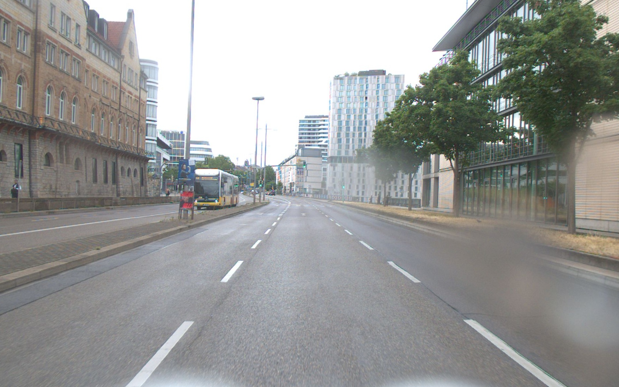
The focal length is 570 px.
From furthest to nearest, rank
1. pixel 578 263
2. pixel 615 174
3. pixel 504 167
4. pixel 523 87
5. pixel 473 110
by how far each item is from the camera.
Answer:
pixel 504 167
pixel 473 110
pixel 615 174
pixel 523 87
pixel 578 263

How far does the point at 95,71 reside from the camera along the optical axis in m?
56.4

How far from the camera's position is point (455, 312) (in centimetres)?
752

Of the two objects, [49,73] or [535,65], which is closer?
[535,65]

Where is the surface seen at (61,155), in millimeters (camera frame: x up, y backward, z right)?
(3006, -47598, -20731)

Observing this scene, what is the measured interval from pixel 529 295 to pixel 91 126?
53649 mm

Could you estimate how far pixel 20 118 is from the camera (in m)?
41.8

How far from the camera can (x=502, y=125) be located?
3721cm

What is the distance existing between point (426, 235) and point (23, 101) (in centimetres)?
3307

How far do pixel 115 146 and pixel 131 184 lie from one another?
6.78m

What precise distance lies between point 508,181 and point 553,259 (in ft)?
107

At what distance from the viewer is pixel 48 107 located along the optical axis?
45.5 m

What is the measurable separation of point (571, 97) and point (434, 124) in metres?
13.9

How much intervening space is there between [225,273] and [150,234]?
864 cm

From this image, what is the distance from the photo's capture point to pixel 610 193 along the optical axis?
27.3 m

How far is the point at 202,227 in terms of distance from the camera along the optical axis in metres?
25.8

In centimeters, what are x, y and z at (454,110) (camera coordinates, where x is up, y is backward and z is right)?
(467, -3342, 856)

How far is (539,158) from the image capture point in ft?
118

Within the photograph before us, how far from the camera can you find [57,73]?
46437 millimetres

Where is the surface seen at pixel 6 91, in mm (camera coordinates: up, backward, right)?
(6809, -39949, -21196)

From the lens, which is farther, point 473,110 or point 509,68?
point 473,110

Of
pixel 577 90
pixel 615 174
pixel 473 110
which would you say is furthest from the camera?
pixel 473 110

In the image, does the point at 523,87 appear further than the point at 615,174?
No
